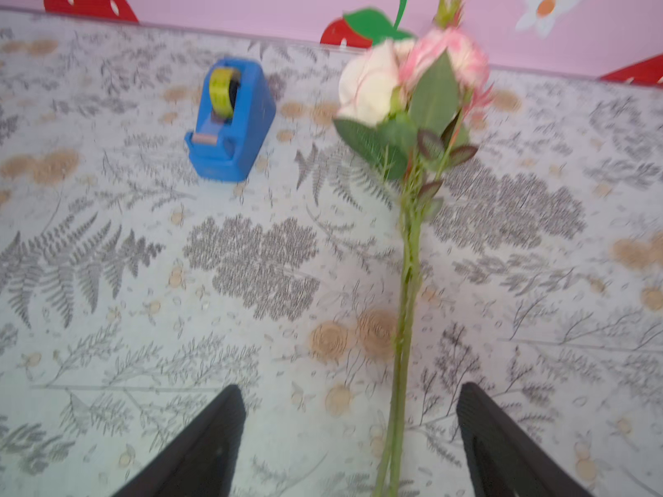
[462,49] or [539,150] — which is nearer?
[462,49]

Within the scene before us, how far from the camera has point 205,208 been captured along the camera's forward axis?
0.28m

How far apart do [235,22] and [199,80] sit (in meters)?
0.13

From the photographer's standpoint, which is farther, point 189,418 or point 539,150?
point 539,150

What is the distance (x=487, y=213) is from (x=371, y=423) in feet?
0.67

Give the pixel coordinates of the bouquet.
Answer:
(410,258)

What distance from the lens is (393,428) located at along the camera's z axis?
19.6 cm

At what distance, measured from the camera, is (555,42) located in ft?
1.10

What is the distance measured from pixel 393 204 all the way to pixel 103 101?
1.217 ft

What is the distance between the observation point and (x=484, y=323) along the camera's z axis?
22.1 cm

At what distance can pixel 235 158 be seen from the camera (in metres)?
0.28

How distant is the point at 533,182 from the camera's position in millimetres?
274

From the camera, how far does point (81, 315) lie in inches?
9.70

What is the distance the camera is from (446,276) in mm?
239

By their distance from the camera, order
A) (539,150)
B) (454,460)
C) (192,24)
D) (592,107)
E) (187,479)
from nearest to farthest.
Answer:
1. (187,479)
2. (454,460)
3. (539,150)
4. (592,107)
5. (192,24)

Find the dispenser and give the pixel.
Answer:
(229, 125)

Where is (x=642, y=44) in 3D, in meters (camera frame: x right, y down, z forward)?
(0.384, -0.235, 0.310)

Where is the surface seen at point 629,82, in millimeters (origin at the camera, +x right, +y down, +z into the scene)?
(402, -208, 341)

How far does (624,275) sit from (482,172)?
0.15 m
